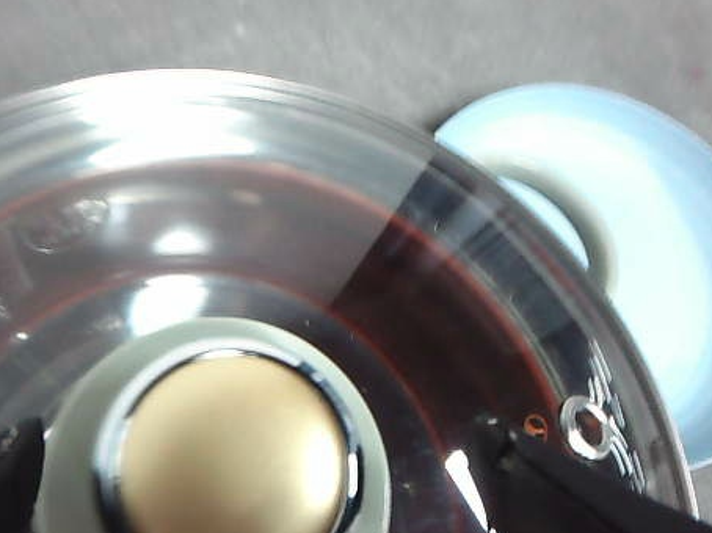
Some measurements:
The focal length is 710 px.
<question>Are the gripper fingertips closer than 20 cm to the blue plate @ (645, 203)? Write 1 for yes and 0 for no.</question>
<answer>0</answer>
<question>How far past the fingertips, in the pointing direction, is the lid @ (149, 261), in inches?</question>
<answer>4.2 in ahead.</answer>
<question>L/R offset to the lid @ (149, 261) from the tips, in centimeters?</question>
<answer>About 3.5 cm left.</answer>
